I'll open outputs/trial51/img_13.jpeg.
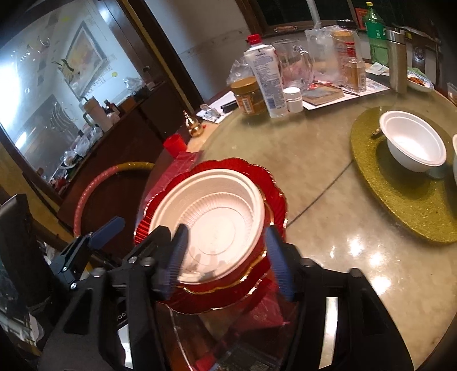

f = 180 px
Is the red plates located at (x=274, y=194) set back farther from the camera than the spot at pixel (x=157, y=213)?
No.
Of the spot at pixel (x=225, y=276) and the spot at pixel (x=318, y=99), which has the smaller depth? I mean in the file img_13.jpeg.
The spot at pixel (x=225, y=276).
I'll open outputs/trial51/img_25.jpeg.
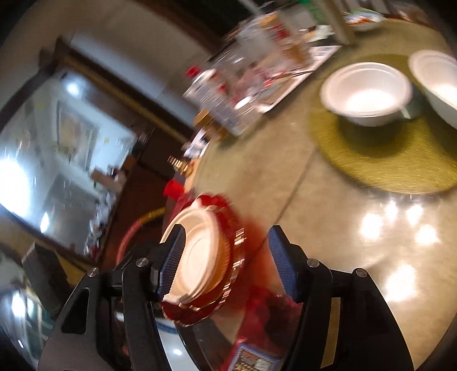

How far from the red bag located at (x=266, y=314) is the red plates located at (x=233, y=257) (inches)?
3.4 inches.
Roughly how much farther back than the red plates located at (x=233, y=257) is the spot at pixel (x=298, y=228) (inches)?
1.3 inches.
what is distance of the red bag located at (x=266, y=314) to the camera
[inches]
6.5 inches.
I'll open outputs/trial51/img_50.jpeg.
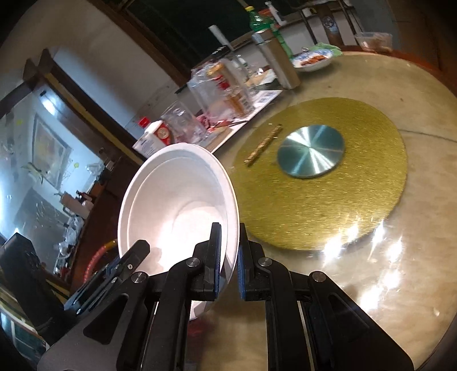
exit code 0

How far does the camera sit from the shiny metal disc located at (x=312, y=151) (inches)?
9.9 inches.
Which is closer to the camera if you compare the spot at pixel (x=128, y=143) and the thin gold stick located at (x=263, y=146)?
The thin gold stick located at (x=263, y=146).
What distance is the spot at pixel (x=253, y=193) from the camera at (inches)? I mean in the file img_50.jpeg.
11.2 inches.
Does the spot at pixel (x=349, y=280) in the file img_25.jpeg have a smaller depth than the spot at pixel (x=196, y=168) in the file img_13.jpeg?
Yes.
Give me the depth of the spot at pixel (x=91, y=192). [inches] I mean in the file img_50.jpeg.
41.5 inches.
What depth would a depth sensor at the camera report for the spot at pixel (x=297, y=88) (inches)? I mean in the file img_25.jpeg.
14.1 inches.
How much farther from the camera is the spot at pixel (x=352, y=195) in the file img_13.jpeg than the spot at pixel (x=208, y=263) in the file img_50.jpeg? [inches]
5.0 inches.
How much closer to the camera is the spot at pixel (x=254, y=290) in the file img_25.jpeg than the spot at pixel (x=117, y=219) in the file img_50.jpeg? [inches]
37.4 inches.
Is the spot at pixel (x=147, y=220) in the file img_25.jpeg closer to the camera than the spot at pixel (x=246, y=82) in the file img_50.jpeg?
No.
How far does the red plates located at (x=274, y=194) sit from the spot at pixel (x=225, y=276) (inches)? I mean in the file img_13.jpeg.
3.7 inches.
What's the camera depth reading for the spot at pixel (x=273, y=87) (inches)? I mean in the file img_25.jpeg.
14.3 inches.
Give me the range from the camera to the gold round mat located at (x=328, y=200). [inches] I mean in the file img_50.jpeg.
7.8 inches.
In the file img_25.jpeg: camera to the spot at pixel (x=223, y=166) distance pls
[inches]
16.7 inches.
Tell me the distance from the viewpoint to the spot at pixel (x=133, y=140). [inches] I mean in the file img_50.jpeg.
60.9 inches.
